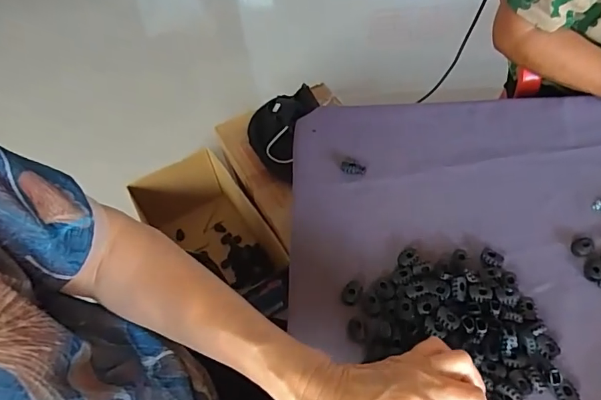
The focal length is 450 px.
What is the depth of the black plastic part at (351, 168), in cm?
51.8
